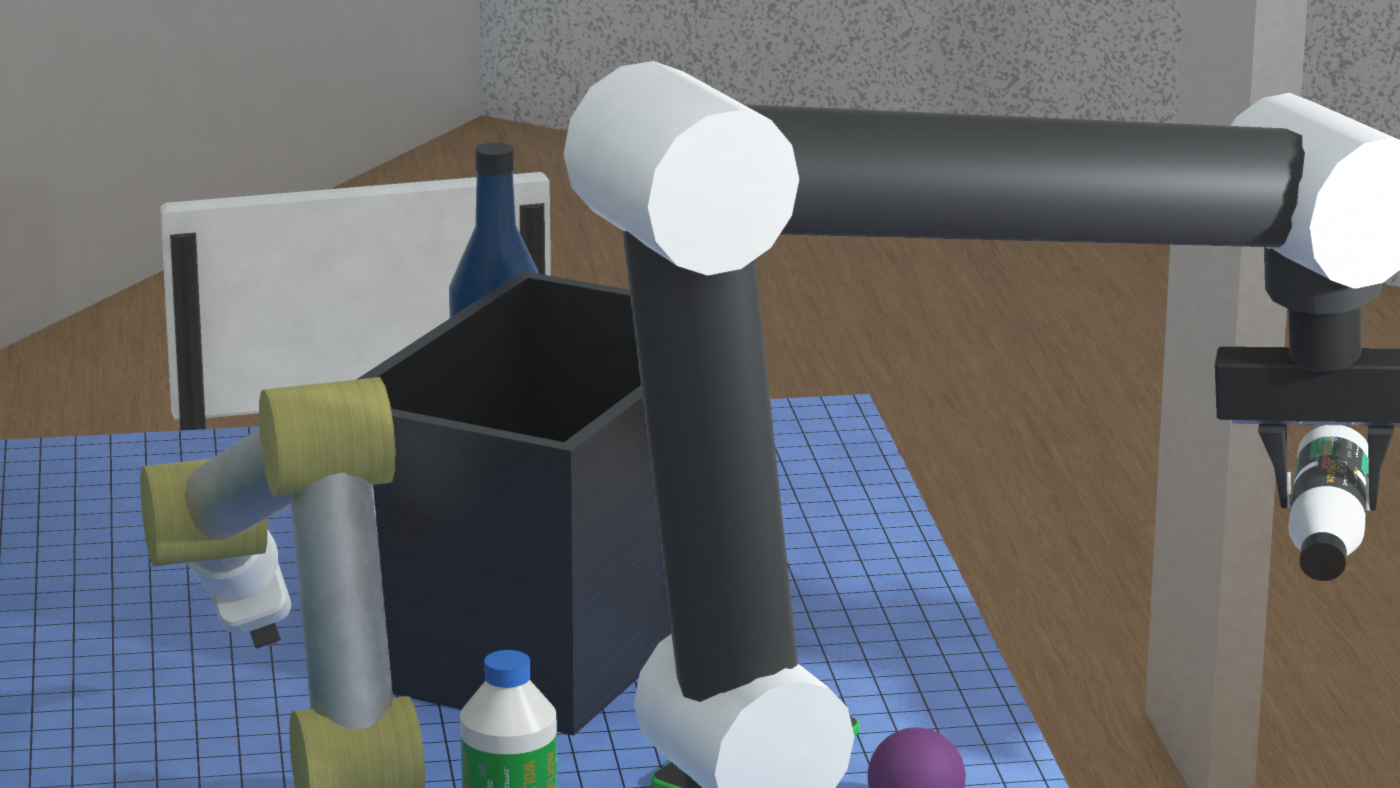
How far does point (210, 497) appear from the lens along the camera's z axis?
7.886 ft

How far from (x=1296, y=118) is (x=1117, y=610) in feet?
8.97

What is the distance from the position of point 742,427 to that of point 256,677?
683mm

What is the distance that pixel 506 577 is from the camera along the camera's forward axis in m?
2.66

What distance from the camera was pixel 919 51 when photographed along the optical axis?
6527 millimetres

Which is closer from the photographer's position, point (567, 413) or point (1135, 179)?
point (1135, 179)

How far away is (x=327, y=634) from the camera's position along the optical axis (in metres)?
2.31

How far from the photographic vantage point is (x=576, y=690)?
8.756 feet

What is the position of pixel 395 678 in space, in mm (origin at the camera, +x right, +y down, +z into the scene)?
(-221, 206, 2731)

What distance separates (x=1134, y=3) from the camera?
628.9cm

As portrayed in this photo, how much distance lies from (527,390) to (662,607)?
0.828 feet

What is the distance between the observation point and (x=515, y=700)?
248.4 centimetres

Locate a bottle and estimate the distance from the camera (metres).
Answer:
(508,729), 2.479 metres

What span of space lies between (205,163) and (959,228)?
4201 millimetres

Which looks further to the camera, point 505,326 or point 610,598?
point 505,326

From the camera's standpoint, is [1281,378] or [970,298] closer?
[1281,378]

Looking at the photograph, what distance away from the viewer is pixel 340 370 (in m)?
4.11

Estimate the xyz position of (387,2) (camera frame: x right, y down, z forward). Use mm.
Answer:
(-556, -696, 6696)
